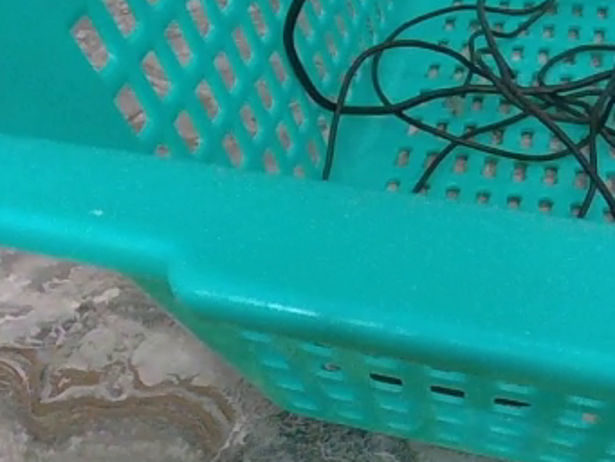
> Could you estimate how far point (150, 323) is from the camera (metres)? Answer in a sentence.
The range from the camera to point (150, 323) is 0.193 m.
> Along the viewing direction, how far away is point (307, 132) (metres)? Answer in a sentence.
Along the camera's viewing axis, point (307, 132) is 0.199 m out.
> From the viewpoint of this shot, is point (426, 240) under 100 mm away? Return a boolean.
true
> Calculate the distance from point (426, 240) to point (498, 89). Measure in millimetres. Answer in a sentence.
In the real scene, point (426, 240) and point (498, 89) are separated by 181 mm, point to point.
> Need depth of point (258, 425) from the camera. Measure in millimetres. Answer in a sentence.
The depth of point (258, 425) is 168 mm.
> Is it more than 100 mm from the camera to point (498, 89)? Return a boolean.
true
